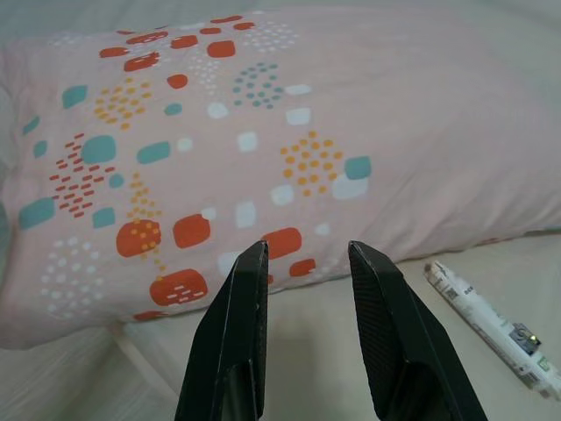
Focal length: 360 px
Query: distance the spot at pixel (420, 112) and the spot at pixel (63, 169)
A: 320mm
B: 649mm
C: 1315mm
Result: A
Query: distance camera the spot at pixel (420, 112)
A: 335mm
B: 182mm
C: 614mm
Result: A
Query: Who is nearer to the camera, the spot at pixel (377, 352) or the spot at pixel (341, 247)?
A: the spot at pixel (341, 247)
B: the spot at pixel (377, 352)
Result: B
